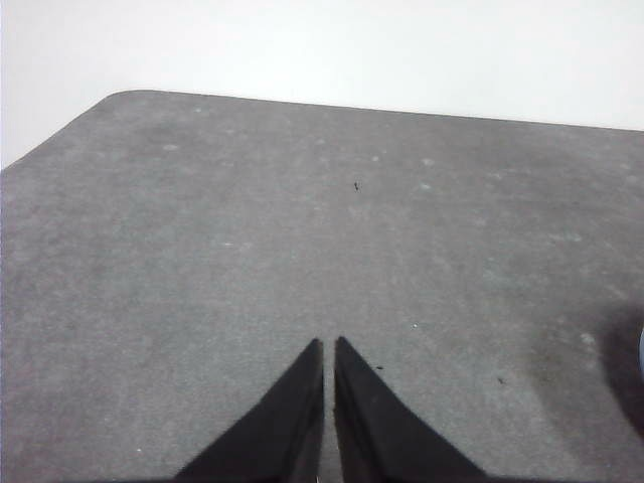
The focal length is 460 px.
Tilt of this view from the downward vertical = 57°
